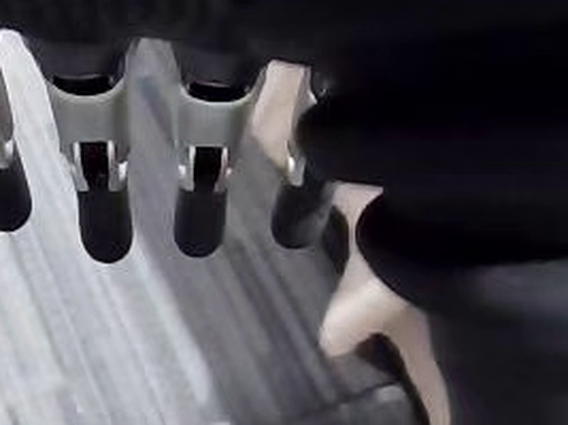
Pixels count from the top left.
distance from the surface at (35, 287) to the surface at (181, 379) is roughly eighteen centimetres
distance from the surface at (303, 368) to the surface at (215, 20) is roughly sixty-two centimetres
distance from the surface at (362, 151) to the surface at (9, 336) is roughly sixty-four centimetres
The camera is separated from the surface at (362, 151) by seven centimetres.
